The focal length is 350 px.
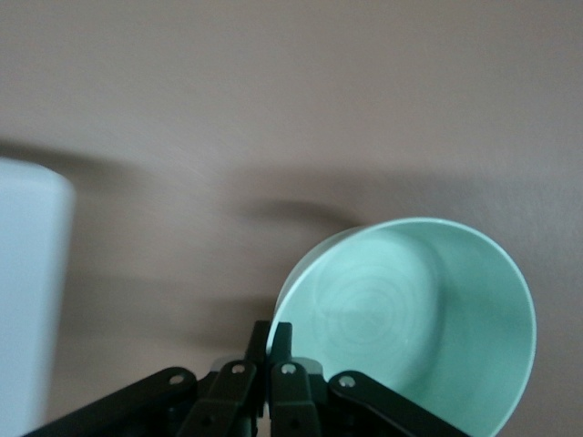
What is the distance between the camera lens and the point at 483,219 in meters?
0.202

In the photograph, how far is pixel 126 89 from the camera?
188 millimetres

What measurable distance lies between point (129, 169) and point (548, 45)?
24.2 centimetres

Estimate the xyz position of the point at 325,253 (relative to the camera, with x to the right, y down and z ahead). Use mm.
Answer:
(13, 13, 150)

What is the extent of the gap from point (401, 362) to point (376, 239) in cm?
7.1

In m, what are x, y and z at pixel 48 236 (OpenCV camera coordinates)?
(-0.131, 0.007, 0.187)

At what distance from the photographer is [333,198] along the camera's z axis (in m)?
0.198

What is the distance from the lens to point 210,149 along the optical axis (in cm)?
19.2

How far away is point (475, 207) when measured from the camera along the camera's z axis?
0.201m

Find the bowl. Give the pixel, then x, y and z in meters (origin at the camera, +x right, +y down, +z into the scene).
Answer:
(419,319), at (0.068, 0.053, 0.192)

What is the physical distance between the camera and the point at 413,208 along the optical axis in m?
0.200

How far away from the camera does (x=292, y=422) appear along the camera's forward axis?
8.6cm

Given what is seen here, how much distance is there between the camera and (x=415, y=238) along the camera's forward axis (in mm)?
181

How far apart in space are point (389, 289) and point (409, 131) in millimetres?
88

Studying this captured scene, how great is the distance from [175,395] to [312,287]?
95 millimetres
